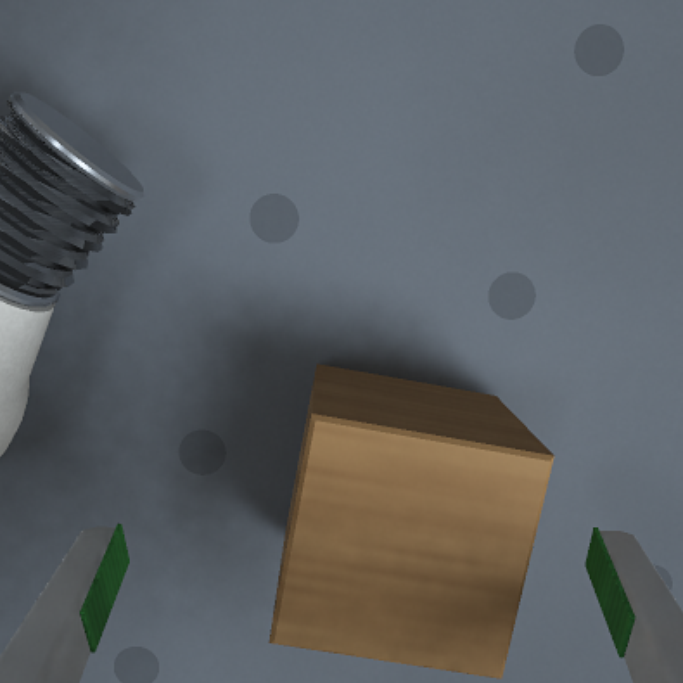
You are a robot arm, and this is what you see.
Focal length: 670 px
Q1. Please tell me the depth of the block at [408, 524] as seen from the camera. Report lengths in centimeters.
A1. Approximately 10.6 cm.

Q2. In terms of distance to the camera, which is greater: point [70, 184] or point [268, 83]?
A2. Point [268, 83].

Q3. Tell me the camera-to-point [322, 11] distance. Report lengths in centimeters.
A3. Approximately 12.8 cm.

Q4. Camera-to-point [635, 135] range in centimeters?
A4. Approximately 13.3 cm.

